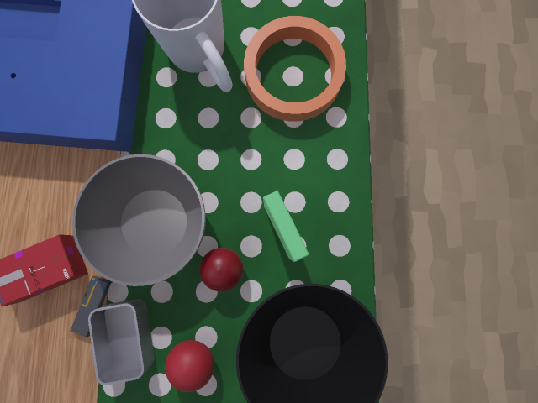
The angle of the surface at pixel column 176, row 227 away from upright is 90 degrees.
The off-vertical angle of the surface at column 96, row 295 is 89 degrees.
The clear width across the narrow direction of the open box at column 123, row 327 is 1.5 inches.
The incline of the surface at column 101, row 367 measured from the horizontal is 89 degrees.
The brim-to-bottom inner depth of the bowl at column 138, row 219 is 1.9 inches.
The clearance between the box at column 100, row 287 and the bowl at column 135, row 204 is 0.9 inches.
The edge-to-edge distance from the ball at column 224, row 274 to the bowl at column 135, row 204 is 0.4 inches.
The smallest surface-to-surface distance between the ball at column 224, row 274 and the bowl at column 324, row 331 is 1.4 inches.
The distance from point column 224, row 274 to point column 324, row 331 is 4.4 inches.
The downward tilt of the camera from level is 84 degrees.
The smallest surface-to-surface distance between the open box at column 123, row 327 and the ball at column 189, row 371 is 0.6 inches.
